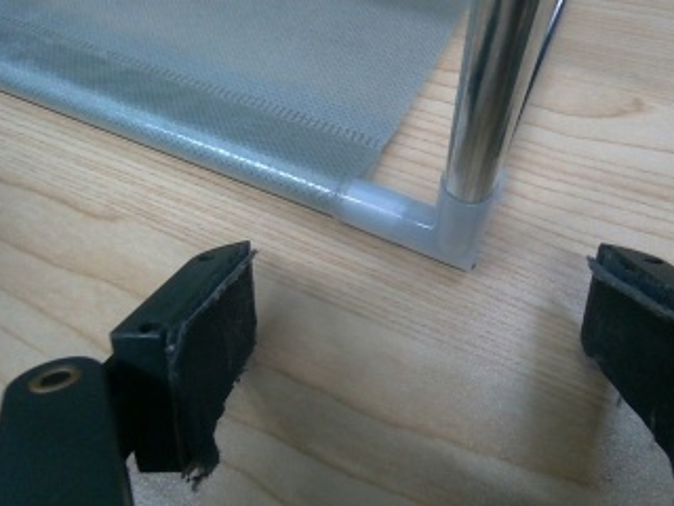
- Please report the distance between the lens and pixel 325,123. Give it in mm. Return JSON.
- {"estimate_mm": 137}
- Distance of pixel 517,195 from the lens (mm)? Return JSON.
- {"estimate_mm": 124}
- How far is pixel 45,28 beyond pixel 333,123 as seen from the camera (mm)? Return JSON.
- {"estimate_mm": 30}
